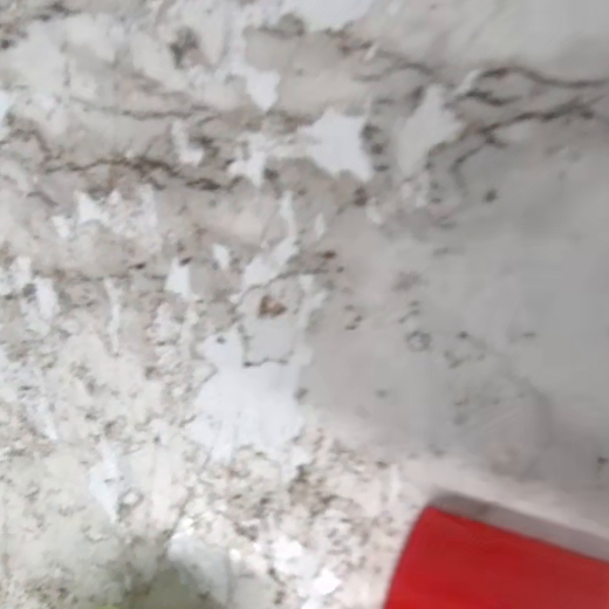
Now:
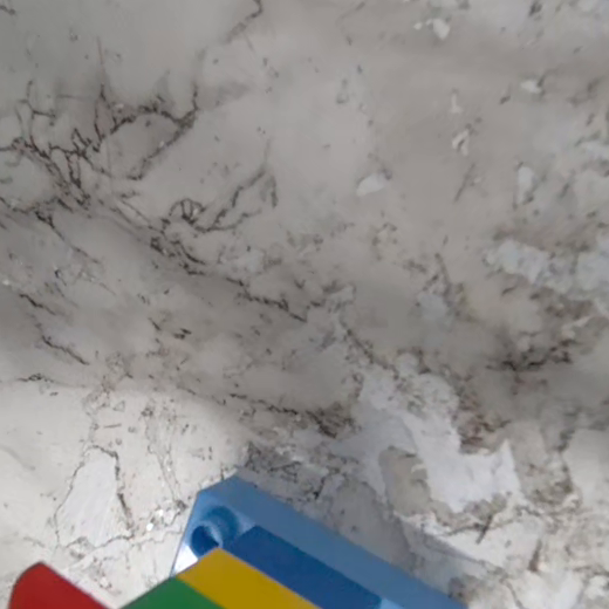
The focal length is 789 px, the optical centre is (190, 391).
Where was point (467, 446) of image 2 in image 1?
out of view
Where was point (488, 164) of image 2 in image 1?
out of view
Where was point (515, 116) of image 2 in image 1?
out of view
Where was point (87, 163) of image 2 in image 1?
out of view
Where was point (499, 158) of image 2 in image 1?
out of view
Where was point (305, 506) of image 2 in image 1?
out of view
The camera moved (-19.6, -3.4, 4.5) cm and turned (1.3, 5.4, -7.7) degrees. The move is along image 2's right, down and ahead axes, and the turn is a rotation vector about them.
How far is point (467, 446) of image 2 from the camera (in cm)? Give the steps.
Match in image 1: out of view, so can't triangulate
Depth by eye ≈ 17.5 cm
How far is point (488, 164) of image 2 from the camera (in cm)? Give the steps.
Match in image 1: out of view, so can't triangulate
Depth by eye ≈ 16.8 cm
